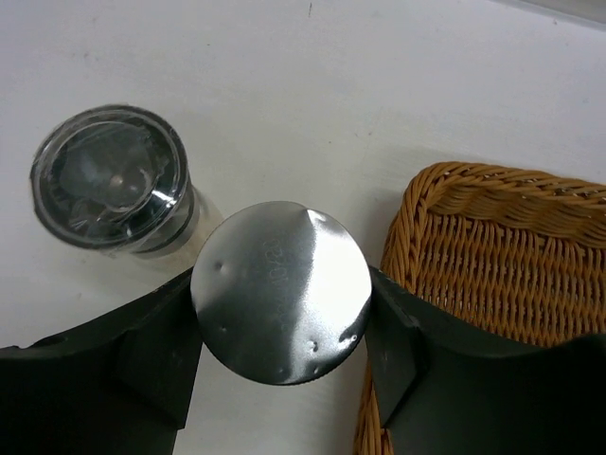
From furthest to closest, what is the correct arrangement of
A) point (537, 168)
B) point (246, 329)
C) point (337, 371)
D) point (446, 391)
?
point (537, 168), point (337, 371), point (246, 329), point (446, 391)

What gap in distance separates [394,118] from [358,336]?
24.1 centimetres

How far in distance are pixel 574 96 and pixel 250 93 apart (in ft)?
0.93

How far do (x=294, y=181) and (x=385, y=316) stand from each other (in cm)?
19.7

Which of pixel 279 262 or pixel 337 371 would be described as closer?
pixel 279 262

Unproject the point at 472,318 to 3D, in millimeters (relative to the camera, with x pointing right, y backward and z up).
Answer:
(124, -258, -61)

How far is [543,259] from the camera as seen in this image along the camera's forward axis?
270 millimetres

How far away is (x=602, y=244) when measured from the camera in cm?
26.6

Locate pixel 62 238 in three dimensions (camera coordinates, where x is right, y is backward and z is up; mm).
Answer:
(-88, -139, -2)

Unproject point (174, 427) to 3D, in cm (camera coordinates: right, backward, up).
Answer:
(-3.6, -10.8, -5.7)

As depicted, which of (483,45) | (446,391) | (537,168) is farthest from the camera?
(483,45)

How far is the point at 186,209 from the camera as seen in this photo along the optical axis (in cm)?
16.2

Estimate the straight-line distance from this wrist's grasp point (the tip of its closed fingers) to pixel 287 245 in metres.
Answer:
0.04

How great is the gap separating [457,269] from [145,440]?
0.775 feet

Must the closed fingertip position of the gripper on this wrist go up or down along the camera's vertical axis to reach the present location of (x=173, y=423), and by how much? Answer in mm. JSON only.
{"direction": "down", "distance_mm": 39}

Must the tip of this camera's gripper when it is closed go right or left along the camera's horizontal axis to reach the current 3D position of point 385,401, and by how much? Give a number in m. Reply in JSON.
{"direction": "right", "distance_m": 0.031}

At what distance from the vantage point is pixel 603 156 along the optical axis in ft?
1.00

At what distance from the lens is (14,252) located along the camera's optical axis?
26.6cm

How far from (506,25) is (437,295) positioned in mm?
264

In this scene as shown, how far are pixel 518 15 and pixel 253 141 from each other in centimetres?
27.8

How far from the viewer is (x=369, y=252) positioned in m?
0.28

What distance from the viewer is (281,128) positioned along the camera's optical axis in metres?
0.30

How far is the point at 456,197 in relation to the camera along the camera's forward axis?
0.804 ft

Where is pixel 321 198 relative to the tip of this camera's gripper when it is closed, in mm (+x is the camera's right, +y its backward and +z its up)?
(24, -137, 43)

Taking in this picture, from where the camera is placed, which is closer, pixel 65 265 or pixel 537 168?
pixel 65 265

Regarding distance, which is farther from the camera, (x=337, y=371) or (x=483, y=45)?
(x=483, y=45)

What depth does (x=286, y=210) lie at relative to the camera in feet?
0.39
